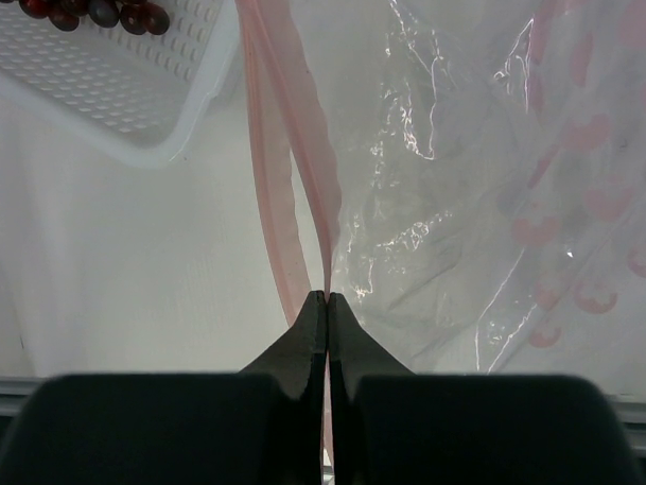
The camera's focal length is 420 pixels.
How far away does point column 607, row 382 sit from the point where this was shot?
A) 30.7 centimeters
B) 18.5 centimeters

A

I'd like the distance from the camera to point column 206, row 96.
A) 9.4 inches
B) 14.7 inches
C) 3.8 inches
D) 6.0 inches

A

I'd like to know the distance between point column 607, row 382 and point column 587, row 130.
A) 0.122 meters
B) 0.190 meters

B

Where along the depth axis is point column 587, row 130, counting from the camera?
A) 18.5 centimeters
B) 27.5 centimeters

B

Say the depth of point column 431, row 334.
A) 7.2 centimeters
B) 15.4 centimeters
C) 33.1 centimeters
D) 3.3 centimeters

C

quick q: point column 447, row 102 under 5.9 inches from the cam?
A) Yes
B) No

B

